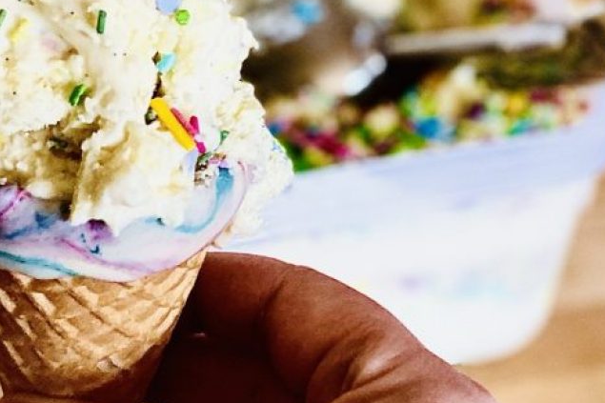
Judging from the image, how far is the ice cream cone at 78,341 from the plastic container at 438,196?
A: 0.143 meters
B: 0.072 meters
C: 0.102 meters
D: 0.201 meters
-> A
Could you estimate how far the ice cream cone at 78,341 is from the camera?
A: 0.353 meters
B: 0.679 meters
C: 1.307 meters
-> A
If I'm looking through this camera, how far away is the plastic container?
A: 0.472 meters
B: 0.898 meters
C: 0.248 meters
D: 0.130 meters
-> A
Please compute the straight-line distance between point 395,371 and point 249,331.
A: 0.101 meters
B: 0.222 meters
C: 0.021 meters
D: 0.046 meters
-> D
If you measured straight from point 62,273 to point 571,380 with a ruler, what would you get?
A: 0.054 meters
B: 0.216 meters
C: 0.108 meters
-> B
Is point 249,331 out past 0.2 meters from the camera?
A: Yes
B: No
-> A
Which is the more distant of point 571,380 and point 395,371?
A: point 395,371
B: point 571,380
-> B
